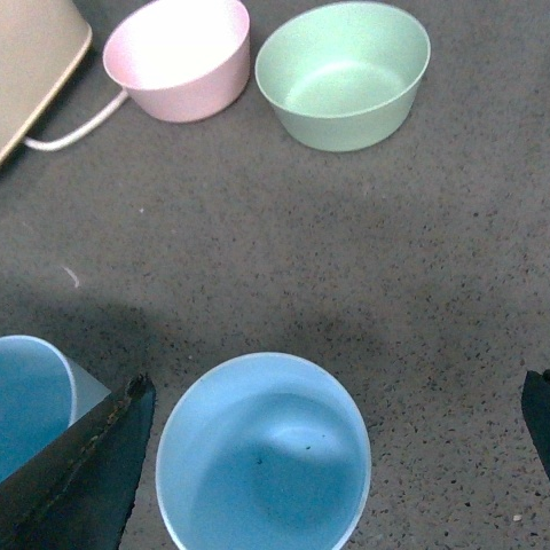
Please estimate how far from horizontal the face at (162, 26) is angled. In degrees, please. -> 64
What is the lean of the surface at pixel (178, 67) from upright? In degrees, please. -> 65
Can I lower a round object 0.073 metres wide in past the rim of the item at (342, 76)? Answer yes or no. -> Yes
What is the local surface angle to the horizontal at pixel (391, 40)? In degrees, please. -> 68
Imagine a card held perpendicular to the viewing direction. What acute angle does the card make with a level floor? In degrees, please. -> 31
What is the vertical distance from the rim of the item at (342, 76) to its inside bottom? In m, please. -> 0.041
